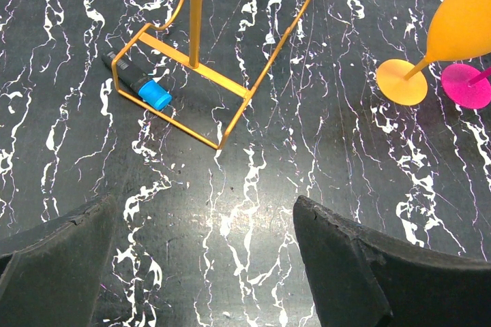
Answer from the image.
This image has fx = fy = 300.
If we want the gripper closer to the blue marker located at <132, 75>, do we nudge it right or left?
left
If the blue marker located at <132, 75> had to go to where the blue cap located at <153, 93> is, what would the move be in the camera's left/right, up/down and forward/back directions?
2.6cm to the right, 2.4cm down, 0.5cm back
